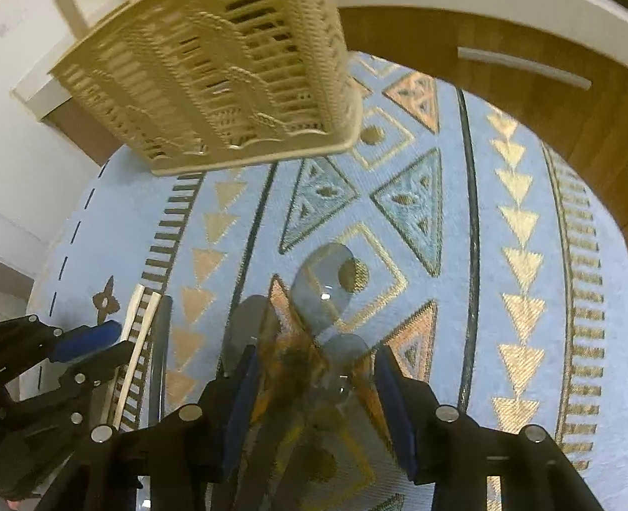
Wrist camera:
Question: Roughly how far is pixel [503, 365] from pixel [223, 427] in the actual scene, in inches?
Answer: 5.1 inches

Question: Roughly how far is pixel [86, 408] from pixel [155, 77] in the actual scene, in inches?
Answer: 7.5 inches

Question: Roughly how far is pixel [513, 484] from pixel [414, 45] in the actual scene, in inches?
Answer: 12.0 inches

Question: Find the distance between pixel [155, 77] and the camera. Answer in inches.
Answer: 5.4 inches

